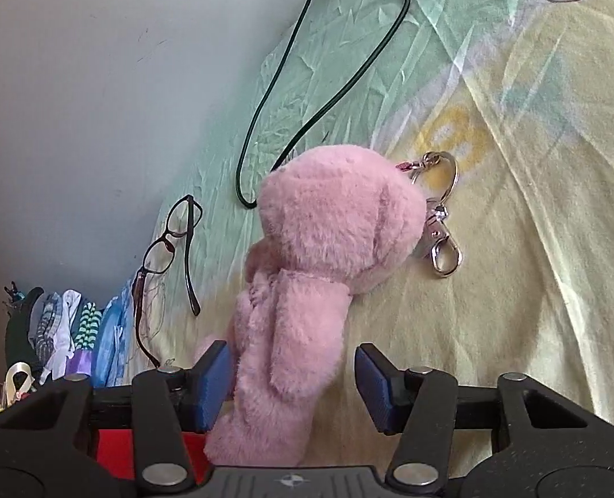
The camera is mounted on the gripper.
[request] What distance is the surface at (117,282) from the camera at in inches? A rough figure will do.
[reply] 36 inches.
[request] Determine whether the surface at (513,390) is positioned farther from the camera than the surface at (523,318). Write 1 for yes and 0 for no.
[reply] 0
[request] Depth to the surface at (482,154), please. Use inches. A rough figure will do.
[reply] That's 6 inches.
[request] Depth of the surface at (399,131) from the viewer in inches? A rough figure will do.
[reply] About 8 inches from the camera.
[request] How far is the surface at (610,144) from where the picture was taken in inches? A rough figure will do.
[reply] Roughly 4 inches from the viewpoint.
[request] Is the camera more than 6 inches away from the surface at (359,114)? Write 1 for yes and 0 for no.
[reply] 1
